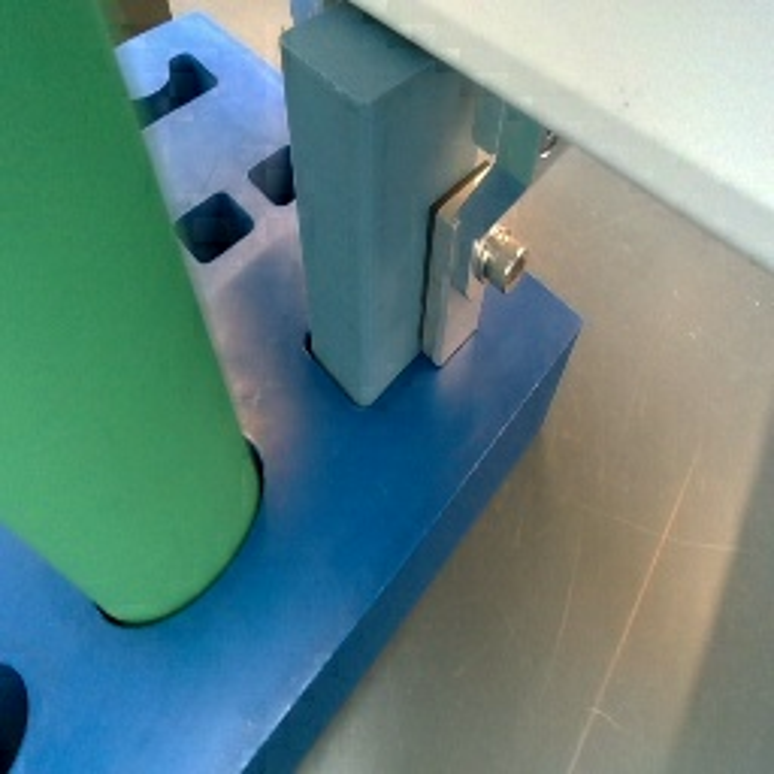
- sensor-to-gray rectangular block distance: 0.09m
